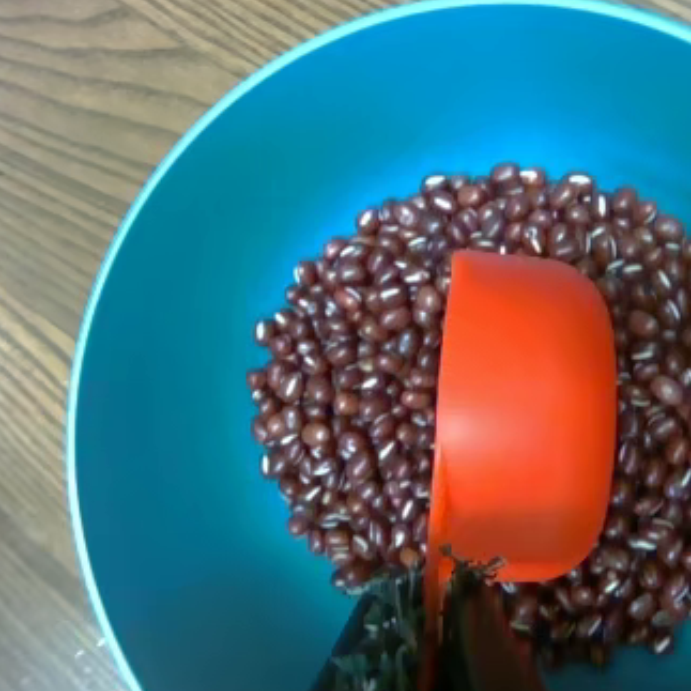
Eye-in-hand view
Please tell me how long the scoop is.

Around 5.6 centimetres.

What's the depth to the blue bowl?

Around 14.4 centimetres.

